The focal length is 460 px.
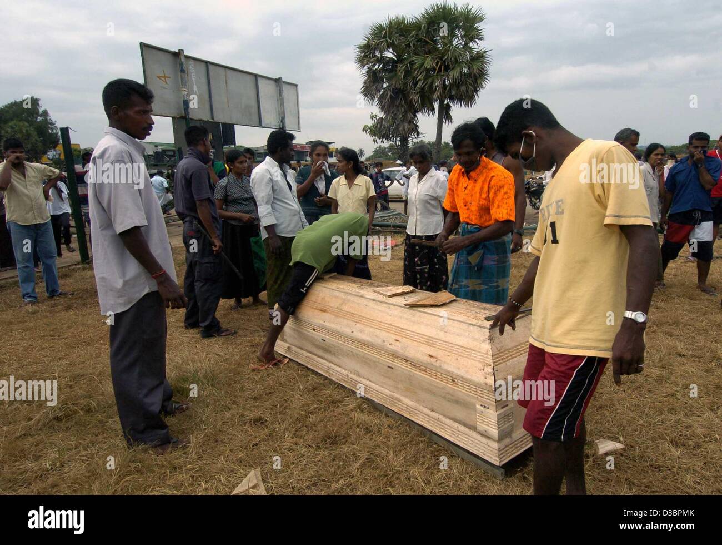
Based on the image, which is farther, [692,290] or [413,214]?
[692,290]

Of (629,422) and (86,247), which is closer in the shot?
(629,422)

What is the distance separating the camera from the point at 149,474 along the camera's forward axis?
239 centimetres

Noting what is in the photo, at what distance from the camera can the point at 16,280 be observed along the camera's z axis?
7.00m

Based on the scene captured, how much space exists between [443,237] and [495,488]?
6.08 feet

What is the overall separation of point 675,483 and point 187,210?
4.10 m

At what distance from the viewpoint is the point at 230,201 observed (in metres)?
4.98

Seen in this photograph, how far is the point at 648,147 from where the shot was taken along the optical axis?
5.71 metres

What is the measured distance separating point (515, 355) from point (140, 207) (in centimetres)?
204

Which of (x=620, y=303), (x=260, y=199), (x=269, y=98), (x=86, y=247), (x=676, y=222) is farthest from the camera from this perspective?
(x=269, y=98)

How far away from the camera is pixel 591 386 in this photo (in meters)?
1.58

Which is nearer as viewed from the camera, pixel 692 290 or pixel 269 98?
pixel 692 290

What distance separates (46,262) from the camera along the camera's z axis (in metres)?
5.88

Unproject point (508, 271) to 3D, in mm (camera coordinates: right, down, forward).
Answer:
(1056, -6, 3277)

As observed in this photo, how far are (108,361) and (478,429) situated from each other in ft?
10.8

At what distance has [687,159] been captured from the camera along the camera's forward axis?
5254mm

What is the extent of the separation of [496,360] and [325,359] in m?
1.51

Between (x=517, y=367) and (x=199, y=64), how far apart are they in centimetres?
789

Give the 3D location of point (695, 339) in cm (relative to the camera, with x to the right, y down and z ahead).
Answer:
(287, 57, 393)

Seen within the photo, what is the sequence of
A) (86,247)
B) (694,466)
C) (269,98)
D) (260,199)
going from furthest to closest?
(269,98) → (86,247) → (260,199) → (694,466)

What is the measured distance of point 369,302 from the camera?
3.08m

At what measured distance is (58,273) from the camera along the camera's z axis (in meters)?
7.20

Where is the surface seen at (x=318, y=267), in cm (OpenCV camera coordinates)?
(-33, -4, 357)
